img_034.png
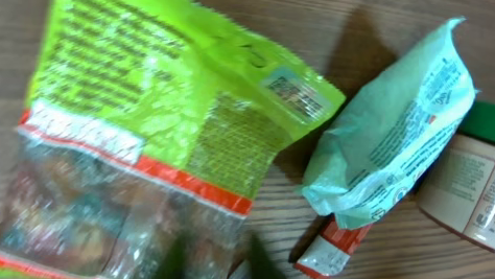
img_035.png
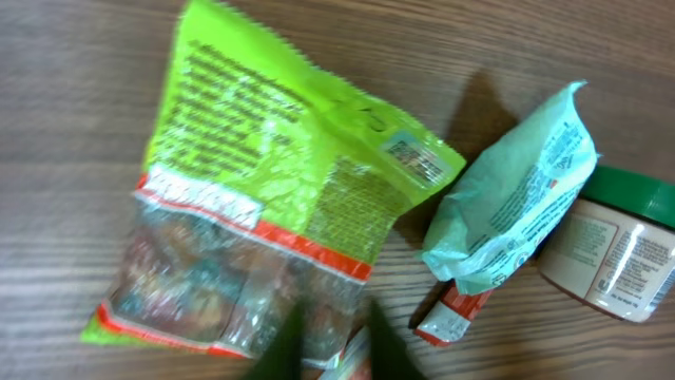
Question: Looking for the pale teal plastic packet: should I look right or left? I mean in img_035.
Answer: right

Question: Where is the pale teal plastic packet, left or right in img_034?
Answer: right

